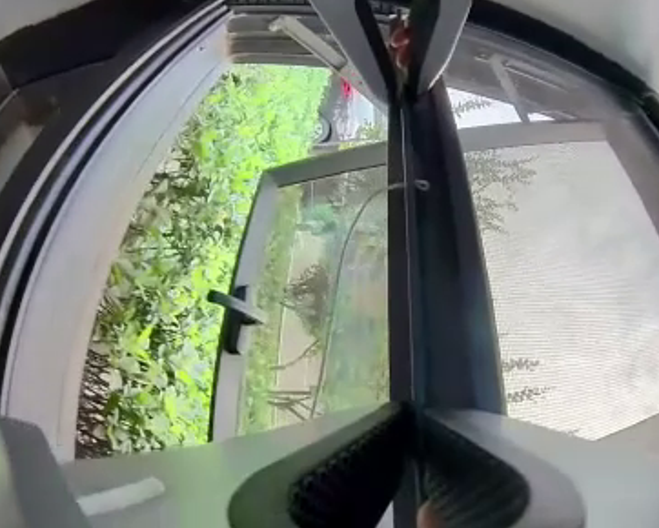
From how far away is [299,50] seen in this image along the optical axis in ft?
1.313

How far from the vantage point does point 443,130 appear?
142 mm

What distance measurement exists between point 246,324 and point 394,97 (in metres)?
0.425

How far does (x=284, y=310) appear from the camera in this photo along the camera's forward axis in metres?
0.490

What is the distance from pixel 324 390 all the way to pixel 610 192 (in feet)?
1.937

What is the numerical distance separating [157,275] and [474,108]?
0.669 meters

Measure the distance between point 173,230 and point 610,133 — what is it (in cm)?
90.5

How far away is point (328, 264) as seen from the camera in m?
0.488

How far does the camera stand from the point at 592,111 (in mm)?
333

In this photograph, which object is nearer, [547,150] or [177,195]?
[547,150]

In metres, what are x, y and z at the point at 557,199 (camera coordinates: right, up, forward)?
(0.375, 0.116, 0.353)

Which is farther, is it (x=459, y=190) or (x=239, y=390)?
(x=239, y=390)

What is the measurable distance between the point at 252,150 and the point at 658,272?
99.4 centimetres

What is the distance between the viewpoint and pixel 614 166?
323 millimetres

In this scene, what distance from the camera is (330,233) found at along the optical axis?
1.679 feet

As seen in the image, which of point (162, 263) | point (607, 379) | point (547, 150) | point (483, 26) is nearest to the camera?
point (607, 379)

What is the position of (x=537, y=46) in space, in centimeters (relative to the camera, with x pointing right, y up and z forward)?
(28.8, 34.3, 27.5)

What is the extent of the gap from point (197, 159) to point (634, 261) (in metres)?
0.859

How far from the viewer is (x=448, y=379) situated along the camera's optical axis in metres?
0.100

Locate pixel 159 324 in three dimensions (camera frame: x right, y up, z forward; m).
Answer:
(-0.325, -0.110, 0.508)

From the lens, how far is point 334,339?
42.4 centimetres

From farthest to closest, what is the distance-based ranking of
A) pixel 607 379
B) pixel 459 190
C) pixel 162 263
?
pixel 162 263, pixel 607 379, pixel 459 190

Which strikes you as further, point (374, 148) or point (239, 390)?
point (374, 148)
